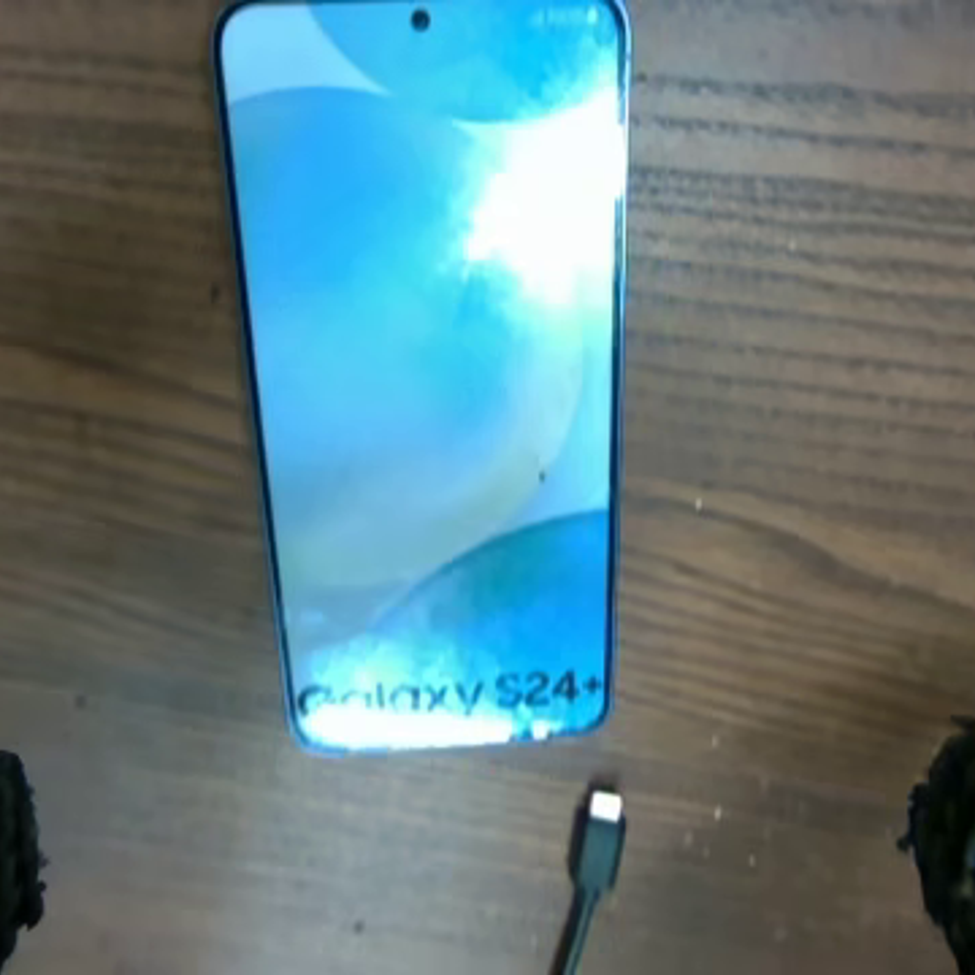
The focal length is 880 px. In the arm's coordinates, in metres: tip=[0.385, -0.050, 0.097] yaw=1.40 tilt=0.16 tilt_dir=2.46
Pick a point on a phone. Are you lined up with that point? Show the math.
Phone: pixel (426, 117)
Where the gripper would land: (414, 509)
Gap right in the picture ≈ 0.002 m
Gap up in the picture ≈ 0.076 m
Picture right, in the arm's axes = (cos(yaw), sin(yaw)) = (cos(1.40), sin(1.40)) = (0.170, 0.985)
Picture up, in the arm's axes = (-sin(yaw), cos(yaw)) = (-0.985, 0.170)
Move = gap right × picture right + gap up × picture up = 0.002 × (0.170, 0.985) + 0.076 × (-0.985, 0.170) = (-0.075, 0.015) m
New position = tip + move = (0.385, -0.050) + (-0.075, 0.015) = (0.310, -0.035) m
Length of the move = √((-0.075)² + 0.015²) = 0.076 m
Lined up (within 0.02 m)? 0.076 ≥ 0.02, so no
